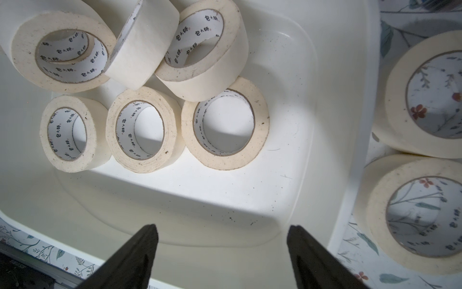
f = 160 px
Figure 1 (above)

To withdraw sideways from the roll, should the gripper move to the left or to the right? Right
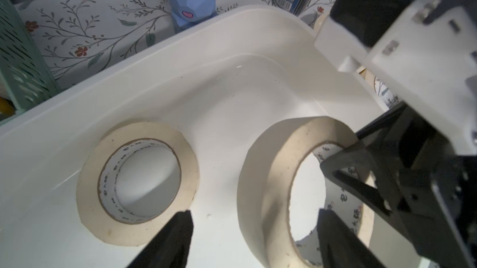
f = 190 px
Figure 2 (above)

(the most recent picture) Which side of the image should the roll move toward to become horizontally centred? Right
